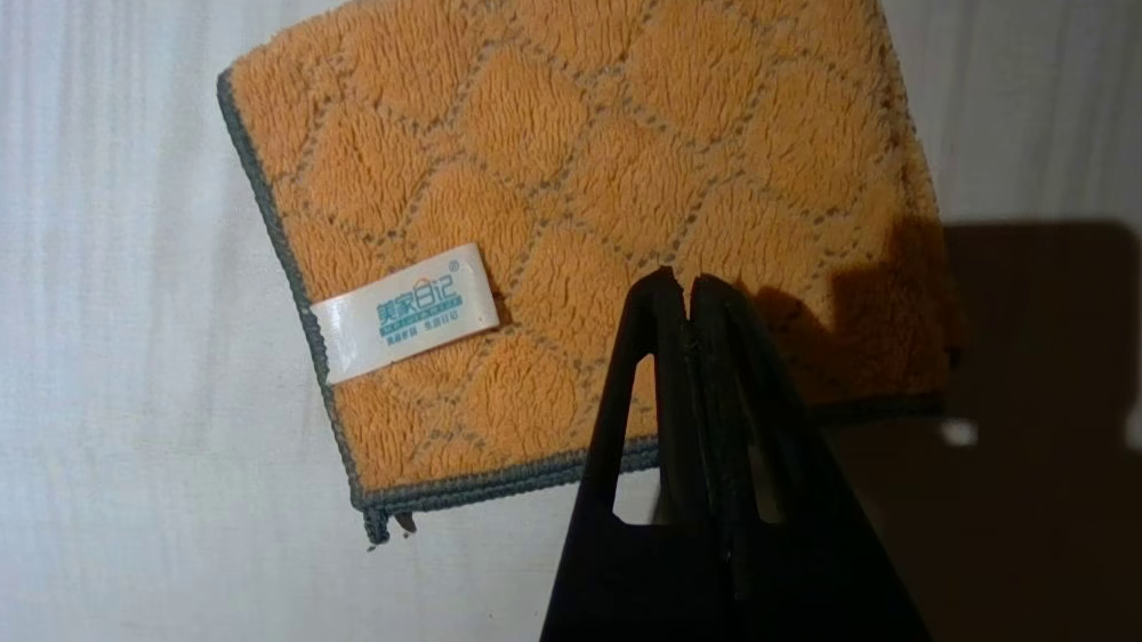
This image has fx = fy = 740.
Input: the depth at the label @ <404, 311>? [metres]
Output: Approx. 0.190 metres
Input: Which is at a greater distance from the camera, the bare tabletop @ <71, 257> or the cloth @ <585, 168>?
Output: The bare tabletop
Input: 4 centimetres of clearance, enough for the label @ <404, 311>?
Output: Yes
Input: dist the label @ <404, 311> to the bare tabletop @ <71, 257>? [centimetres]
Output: Approx. 12.0 centimetres
